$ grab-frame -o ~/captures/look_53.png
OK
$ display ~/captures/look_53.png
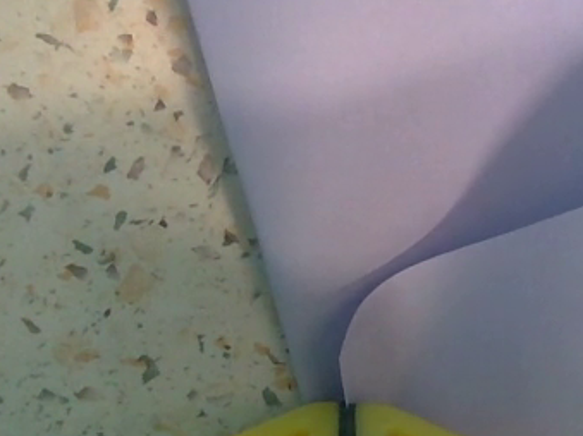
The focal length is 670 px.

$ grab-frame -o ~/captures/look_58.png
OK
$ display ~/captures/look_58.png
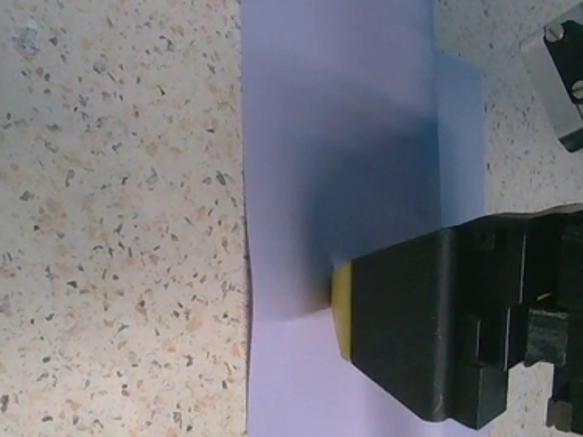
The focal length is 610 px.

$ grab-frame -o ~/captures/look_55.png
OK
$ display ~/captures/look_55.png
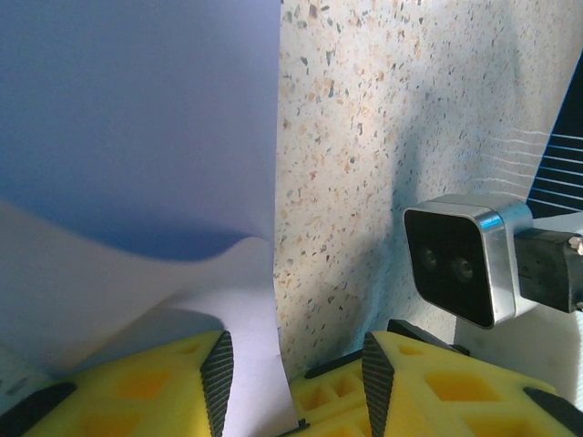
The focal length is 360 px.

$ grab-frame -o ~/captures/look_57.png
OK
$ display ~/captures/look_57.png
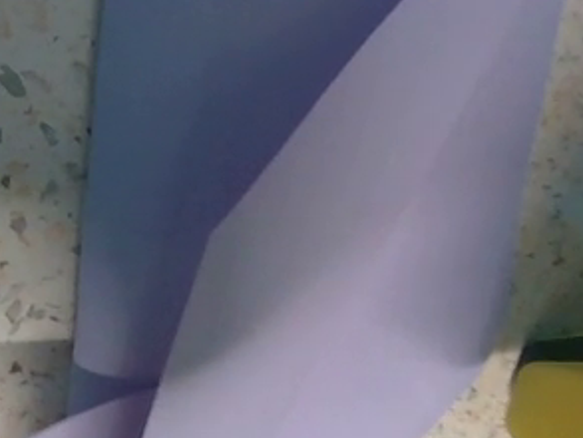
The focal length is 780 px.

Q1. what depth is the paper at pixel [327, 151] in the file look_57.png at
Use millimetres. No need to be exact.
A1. 144 millimeters

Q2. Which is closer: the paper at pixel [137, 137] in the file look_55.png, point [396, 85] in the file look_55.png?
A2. The paper at pixel [137, 137] in the file look_55.png

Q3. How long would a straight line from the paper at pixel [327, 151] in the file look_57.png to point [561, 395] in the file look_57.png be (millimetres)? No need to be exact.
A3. 67 millimeters

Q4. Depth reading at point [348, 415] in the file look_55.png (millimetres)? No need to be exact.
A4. 113 millimeters

